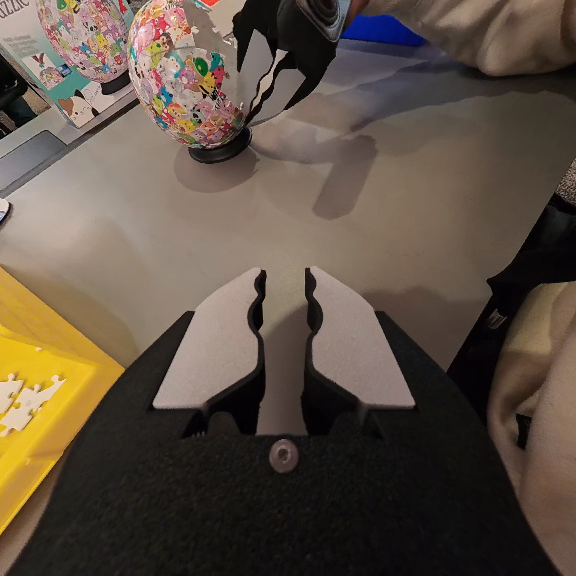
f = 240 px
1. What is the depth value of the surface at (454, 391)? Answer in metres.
Roughly 0.065 m.
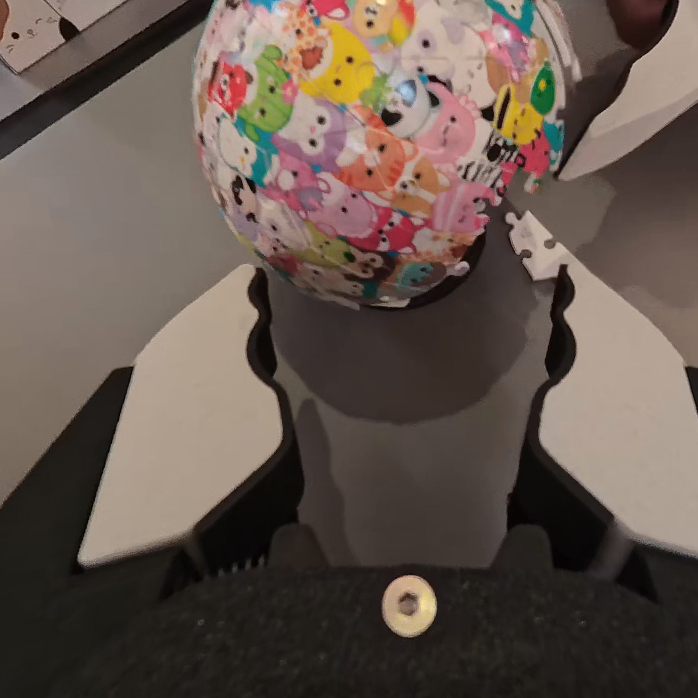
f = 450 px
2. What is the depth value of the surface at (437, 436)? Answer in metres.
Roughly 0.192 m.
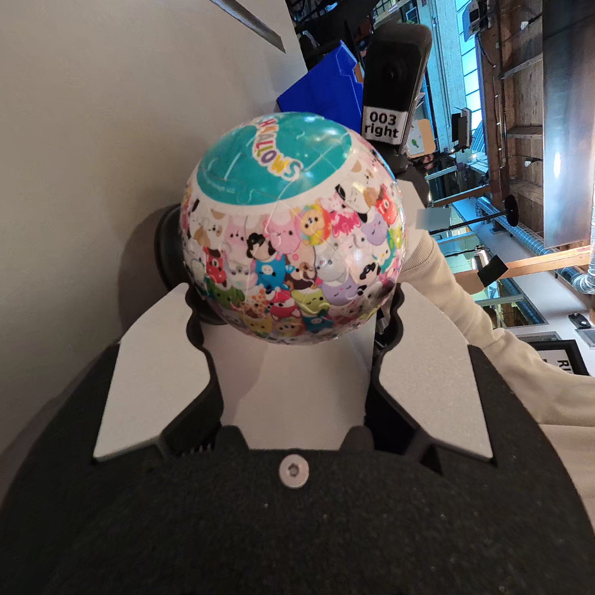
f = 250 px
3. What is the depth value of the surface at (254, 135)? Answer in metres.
Roughly 0.102 m.
